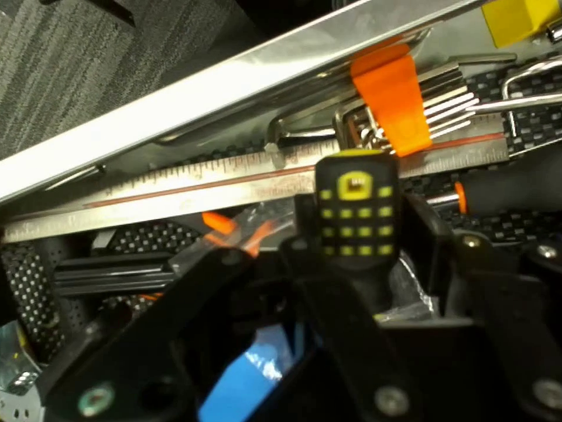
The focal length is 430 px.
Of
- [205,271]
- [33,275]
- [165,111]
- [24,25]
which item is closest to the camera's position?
[205,271]

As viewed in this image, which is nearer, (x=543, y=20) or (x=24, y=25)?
(x=543, y=20)

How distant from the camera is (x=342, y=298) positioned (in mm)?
92

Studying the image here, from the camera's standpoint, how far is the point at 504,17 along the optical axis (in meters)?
0.194

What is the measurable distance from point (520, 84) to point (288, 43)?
0.371ft

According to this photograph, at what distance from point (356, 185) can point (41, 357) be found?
239 millimetres

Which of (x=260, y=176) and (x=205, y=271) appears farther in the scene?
(x=260, y=176)

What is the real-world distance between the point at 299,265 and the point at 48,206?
19.2cm

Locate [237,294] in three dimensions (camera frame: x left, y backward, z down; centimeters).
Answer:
(1.0, -10.1, 2.0)

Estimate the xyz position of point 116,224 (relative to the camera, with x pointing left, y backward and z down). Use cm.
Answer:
(9.2, -24.4, 0.7)

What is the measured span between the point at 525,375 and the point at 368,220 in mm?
88

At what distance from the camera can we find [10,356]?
25.4 centimetres

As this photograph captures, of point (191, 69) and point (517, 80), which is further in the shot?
point (191, 69)

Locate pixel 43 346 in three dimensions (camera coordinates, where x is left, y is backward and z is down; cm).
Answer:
(14.8, -27.5, 8.5)

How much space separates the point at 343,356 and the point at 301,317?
1.7 centimetres

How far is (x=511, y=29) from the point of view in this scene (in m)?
0.194

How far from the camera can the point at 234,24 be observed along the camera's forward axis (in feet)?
3.586

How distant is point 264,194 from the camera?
0.226 m

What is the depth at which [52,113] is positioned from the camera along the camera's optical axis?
4.119 ft

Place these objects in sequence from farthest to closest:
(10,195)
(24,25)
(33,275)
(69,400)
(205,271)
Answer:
1. (24,25)
2. (33,275)
3. (10,195)
4. (205,271)
5. (69,400)

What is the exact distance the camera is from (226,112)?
0.611ft

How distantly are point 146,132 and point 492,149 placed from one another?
0.520 ft

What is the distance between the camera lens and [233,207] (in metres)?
0.239
